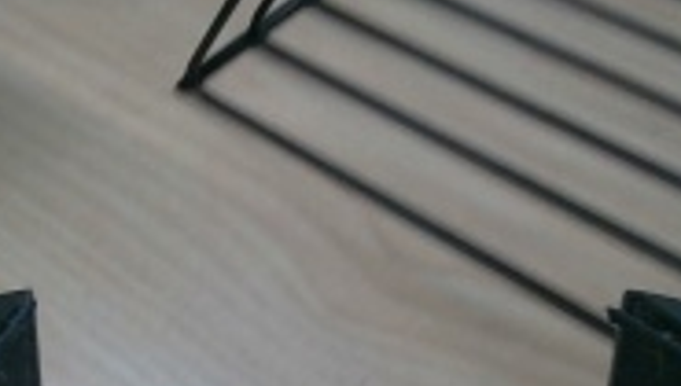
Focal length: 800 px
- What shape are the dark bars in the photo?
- They are long, thin and straight.
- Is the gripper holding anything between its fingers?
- No, nothing is held between them
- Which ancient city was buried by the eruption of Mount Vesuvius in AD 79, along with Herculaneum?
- Pompeii
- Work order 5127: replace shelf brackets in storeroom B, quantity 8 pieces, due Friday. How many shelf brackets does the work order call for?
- 8 pieces
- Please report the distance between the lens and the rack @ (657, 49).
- That's 11.5 in.
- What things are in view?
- A black wire rack, a wood-grain surface and two gripper fingers
